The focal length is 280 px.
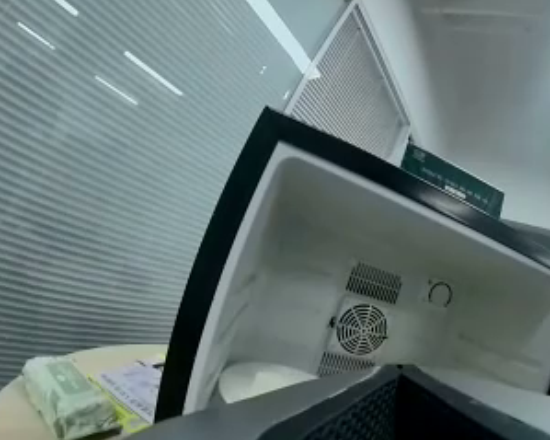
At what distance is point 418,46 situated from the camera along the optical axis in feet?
5.659

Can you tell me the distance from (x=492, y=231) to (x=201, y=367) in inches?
10.92

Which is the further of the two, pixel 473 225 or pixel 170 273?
pixel 170 273

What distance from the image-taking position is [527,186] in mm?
1926

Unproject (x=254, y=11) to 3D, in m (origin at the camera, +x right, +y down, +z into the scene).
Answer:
(-0.129, -0.749, 0.943)

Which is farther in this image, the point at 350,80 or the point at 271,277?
the point at 350,80

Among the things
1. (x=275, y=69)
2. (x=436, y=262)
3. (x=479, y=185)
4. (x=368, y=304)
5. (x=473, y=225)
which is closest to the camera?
(x=473, y=225)

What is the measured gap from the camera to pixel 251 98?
104.6cm

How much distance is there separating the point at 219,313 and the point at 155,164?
2.590 ft

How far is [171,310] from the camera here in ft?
3.345

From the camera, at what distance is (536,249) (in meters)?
0.203

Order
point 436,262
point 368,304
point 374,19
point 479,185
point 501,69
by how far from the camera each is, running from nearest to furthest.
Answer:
1. point 479,185
2. point 436,262
3. point 368,304
4. point 374,19
5. point 501,69

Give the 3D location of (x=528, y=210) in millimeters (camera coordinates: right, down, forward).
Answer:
(2317, -110, 1862)

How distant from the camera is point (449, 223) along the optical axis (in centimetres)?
20.8

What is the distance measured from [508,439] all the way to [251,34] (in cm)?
118.5

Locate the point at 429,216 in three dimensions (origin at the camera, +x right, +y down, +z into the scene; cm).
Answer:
(12.8, -0.4, 21.0)

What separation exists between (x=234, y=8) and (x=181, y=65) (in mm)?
285

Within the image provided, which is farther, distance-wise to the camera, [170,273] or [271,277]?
[170,273]

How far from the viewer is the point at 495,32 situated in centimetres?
144.0

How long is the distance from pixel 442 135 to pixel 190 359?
299.5 centimetres

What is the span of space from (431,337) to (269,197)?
0.372 meters

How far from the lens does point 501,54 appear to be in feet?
5.142

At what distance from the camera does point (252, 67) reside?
1011 mm
